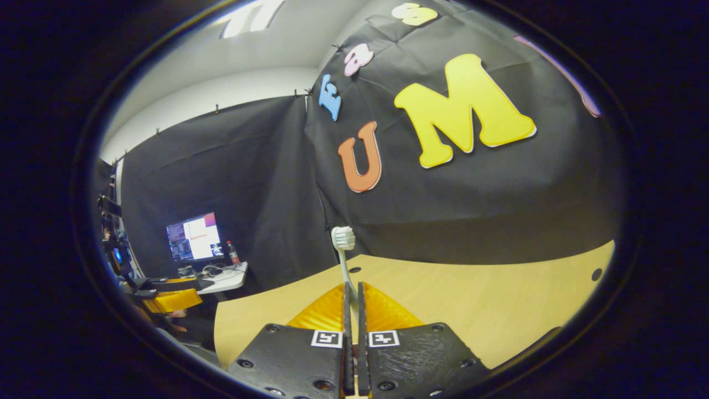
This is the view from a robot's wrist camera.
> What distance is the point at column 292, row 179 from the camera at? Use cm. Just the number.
111.8
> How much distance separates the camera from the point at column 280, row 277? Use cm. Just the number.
107.1
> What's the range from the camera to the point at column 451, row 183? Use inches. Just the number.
16.3
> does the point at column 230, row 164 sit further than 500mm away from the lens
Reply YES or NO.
YES.
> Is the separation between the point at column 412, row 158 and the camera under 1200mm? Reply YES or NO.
YES.
